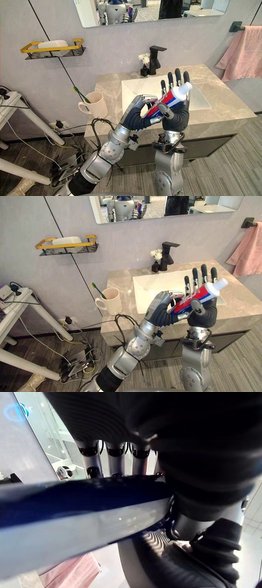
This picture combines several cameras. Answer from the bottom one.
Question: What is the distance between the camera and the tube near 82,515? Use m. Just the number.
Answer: 0.052

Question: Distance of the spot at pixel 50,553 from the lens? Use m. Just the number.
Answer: 0.052

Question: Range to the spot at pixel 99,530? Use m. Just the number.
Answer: 0.060

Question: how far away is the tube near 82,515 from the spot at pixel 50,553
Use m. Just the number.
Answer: 0.021

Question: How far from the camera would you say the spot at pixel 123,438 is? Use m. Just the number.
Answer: 0.072

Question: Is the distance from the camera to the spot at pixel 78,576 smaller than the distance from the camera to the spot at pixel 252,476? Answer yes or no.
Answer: No

